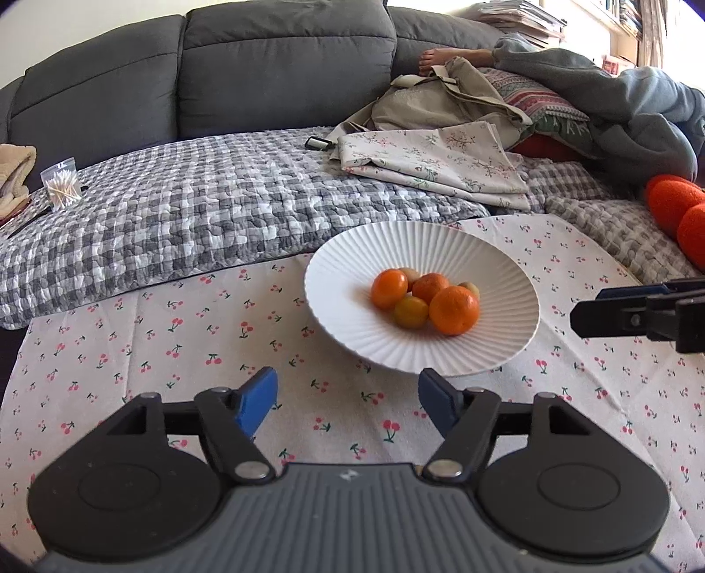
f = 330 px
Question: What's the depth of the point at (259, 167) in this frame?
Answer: about 45.3 centimetres

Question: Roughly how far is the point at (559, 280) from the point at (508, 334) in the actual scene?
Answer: about 17.2 centimetres

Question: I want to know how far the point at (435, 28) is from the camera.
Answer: about 74.3 centimetres

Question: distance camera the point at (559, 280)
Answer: about 34.6 centimetres

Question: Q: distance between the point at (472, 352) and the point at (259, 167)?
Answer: about 39.2 centimetres

